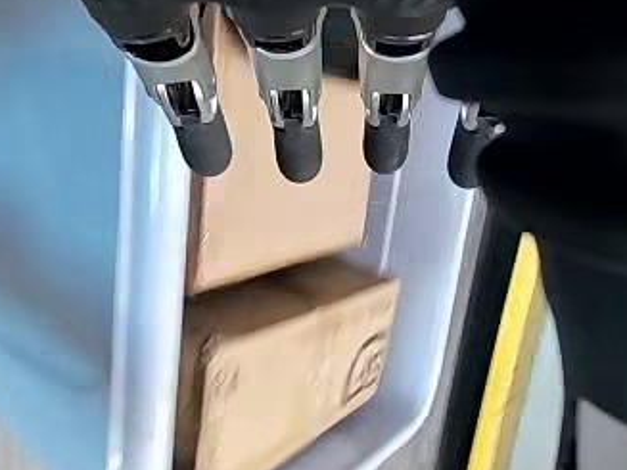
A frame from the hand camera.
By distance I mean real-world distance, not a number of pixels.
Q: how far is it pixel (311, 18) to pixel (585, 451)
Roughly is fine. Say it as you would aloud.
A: Ten centimetres
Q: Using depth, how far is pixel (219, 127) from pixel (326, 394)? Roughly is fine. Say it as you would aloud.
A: Thirty-three centimetres
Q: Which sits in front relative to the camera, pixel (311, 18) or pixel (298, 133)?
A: Pixel (311, 18)
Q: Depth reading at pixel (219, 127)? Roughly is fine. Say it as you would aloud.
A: Seventeen centimetres
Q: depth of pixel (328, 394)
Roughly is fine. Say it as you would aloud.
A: Forty-seven centimetres
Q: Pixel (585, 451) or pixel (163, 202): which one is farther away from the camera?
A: Pixel (163, 202)
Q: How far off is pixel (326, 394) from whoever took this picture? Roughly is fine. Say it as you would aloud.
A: Forty-six centimetres
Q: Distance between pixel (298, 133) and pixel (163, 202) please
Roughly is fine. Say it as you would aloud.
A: Ten centimetres
